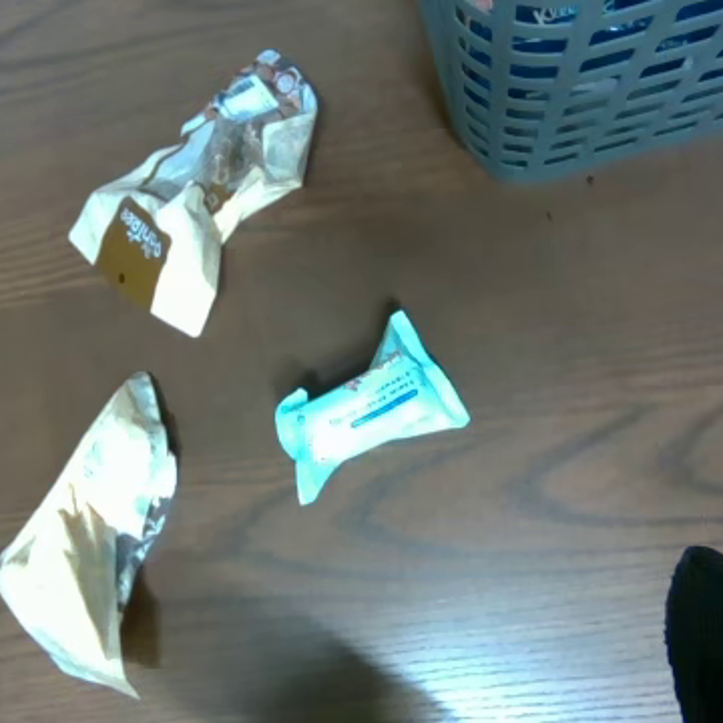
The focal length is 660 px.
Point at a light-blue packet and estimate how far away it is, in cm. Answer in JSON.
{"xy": [400, 402], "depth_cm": 41.5}
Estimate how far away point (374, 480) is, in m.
0.449
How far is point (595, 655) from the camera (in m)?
0.399
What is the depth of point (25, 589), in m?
0.434
